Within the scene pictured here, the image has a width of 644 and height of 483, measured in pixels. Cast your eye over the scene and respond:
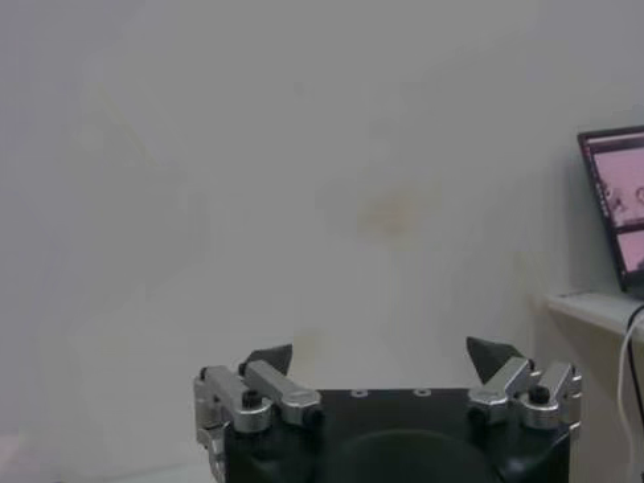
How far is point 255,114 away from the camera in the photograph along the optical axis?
656 mm

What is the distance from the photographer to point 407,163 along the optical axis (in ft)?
2.249

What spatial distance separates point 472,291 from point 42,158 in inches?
26.24

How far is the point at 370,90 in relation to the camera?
26.58 inches

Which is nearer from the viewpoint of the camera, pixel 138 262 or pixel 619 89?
pixel 138 262

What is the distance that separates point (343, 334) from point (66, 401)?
40.6 centimetres

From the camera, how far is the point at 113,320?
0.653 meters

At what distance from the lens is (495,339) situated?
0.710m

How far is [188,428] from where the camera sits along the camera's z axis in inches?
25.91

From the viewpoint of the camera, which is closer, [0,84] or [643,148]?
[0,84]

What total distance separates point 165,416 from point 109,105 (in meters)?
0.452

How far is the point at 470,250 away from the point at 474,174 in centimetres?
12.6

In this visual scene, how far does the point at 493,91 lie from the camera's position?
0.701 m

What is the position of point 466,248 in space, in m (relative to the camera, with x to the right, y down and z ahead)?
(0.238, 0.011, 0.701)

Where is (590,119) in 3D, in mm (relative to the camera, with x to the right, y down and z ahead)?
(471, -214, 725)

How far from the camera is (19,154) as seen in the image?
629mm

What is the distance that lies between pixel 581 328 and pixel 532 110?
0.388m

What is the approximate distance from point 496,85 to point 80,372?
30.57 inches

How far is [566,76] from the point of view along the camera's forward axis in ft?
2.354

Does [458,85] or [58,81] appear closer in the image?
[58,81]

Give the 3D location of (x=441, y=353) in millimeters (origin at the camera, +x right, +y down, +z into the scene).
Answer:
(196, 185, 700)
